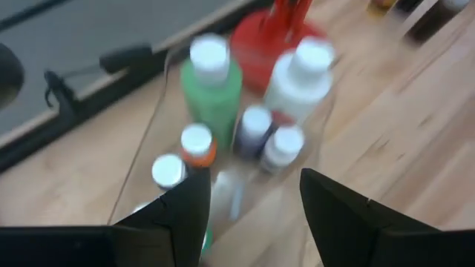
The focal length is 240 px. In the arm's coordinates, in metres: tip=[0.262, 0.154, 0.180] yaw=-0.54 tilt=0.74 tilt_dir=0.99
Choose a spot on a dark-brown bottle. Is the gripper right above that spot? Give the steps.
Dark-brown bottle: at (442, 12)
Going straight down, the gripper lands at: (242, 212)
Offset right in the picture ≈ 0.294 m
Offset up in the picture ≈ 0.274 m
Picture right, in the arm's axes = (cos(yaw), sin(yaw)) = (cos(-0.54), sin(-0.54)) = (0.858, -0.514)
Picture up, in the arm's axes = (-sin(yaw), cos(yaw)) = (0.514, 0.858)
Move = offset right * picture right + offset up * picture up = 0.294 * (0.858, -0.514) + 0.274 * (0.514, 0.858) = (0.393, 0.084) m
Goal = tip + move = (0.262, 0.154) + (0.393, 0.084) = (0.655, 0.238) m
Distance to move = sqrt(0.393^2 + 0.084^2) = 0.402 m
Lined up (within 0.02 m)? 0.402 >= 0.02, so no
